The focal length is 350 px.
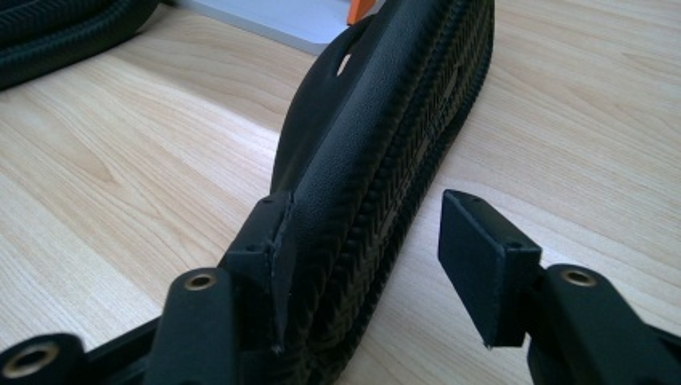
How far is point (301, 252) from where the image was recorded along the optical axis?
11.8cm

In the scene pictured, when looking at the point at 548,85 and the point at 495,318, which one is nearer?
the point at 495,318

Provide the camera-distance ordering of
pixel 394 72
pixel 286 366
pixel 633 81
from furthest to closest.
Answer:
pixel 633 81, pixel 394 72, pixel 286 366

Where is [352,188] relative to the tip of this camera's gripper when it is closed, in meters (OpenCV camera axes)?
(-0.004, -0.008, 0.014)

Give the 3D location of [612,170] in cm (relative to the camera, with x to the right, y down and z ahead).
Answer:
(16.9, -1.3, 21.4)

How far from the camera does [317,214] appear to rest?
0.399ft

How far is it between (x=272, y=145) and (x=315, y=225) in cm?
13.7

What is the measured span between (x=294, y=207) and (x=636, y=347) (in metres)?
0.091

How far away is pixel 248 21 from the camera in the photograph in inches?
12.03

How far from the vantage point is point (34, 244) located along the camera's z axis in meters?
0.219

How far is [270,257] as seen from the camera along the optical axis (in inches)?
2.81

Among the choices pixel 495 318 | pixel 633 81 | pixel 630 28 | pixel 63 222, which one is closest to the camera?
pixel 495 318

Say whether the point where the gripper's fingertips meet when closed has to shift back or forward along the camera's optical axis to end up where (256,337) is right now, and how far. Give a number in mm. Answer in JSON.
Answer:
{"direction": "back", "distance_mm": 39}

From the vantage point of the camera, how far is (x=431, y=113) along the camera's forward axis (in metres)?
0.168

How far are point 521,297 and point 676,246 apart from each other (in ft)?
0.611

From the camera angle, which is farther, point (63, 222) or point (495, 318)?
point (63, 222)

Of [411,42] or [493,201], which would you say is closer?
[411,42]

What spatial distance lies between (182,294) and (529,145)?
0.756 feet

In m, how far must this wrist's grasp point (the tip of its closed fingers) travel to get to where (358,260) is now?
0.034

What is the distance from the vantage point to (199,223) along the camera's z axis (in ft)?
0.715

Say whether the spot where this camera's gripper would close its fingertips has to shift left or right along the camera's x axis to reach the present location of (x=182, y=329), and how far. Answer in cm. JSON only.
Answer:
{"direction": "left", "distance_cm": 3.4}

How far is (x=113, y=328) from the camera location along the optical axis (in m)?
0.189

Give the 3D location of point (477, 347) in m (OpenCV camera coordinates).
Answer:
(0.068, 0.077, 0.171)

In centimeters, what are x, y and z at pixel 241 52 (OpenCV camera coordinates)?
(-8.4, -11.9, 29.6)

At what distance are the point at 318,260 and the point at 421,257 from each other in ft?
0.310

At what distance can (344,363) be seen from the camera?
154 mm

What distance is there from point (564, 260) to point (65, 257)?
0.292m
